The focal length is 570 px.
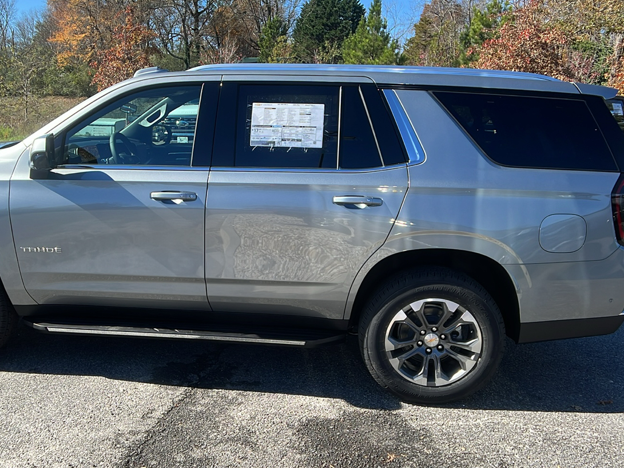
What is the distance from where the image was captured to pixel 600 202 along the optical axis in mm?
3427

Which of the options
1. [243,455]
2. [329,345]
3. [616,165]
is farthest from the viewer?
[329,345]

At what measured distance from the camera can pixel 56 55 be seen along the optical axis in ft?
119

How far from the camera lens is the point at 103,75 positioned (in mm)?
25803

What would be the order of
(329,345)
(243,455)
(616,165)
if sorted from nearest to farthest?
(243,455) < (616,165) < (329,345)

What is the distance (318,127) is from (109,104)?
1.34m

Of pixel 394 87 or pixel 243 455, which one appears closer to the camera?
pixel 243 455

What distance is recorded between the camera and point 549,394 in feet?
12.6

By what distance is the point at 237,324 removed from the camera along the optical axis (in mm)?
3643

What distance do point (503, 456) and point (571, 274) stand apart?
3.66 feet

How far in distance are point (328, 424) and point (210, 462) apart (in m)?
0.75

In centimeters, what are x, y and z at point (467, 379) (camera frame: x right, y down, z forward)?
(93, 88, 354)

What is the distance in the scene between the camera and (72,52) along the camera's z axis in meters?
37.1

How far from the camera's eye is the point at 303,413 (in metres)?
3.40

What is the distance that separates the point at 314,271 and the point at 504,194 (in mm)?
1175

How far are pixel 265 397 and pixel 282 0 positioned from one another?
146 ft

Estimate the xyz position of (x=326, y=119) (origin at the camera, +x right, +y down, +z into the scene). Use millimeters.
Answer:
(82, -695, 3507)

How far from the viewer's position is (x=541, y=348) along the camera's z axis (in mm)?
4599

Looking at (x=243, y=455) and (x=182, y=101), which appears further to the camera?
(x=182, y=101)

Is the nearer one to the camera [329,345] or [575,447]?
[575,447]

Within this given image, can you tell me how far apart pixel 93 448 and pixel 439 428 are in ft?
6.32

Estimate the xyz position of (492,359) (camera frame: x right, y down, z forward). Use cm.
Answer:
(107, 75, 352)

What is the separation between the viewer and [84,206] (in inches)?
135
